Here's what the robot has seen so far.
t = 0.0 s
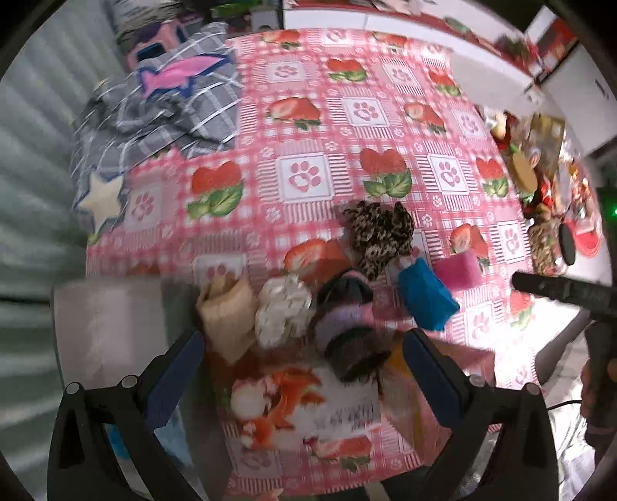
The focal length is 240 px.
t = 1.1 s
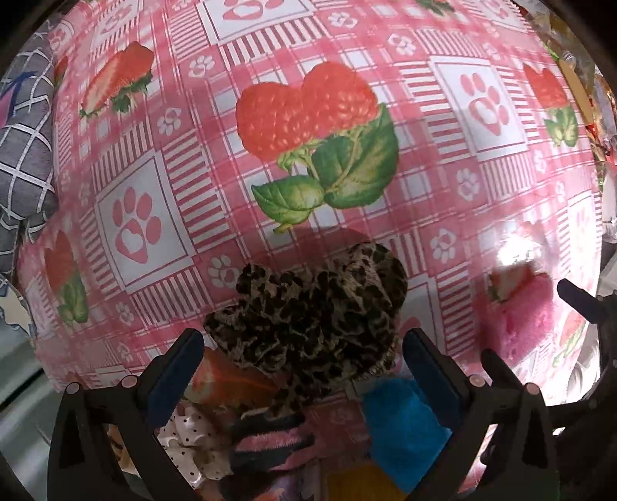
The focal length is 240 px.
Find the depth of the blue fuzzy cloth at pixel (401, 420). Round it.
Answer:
0.10 m
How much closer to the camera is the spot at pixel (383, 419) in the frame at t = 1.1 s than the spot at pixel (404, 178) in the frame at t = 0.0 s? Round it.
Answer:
0.20 m
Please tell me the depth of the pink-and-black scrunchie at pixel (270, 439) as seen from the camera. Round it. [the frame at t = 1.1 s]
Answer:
0.11 m
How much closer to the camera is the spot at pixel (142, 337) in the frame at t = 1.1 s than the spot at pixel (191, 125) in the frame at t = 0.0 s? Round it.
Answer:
0.13 m
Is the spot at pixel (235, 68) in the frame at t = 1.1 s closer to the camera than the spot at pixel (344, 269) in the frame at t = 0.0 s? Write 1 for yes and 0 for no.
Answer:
1
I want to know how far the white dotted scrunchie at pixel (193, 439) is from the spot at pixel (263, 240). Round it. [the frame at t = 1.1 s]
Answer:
0.15 m
